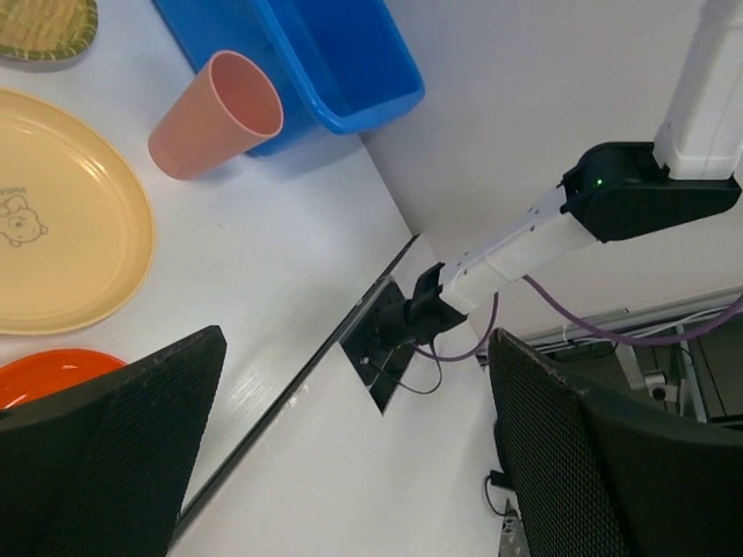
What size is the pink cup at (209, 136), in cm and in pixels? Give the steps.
Actual span: about 14.1 cm
Opposite edges: (177, 177), (263, 72)
Span in pixels = sqrt((263 - 177)^2 + (177 - 72)^2) = 136 px
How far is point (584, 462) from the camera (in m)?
0.08
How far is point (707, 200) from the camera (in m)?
0.41
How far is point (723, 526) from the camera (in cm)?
5.2
